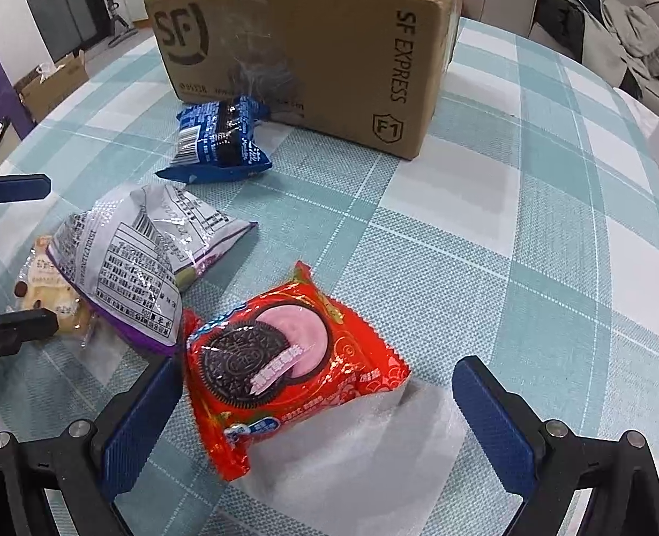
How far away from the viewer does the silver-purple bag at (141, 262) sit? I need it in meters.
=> 0.124 meters
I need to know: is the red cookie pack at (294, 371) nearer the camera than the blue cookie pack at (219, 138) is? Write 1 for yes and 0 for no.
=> 1
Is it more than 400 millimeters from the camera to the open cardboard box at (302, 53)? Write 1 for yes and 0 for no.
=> 0
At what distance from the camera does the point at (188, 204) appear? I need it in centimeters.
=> 15.7 centimeters
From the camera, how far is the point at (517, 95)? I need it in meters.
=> 0.271 meters
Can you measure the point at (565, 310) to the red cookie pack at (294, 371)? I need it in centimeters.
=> 15.9 centimeters
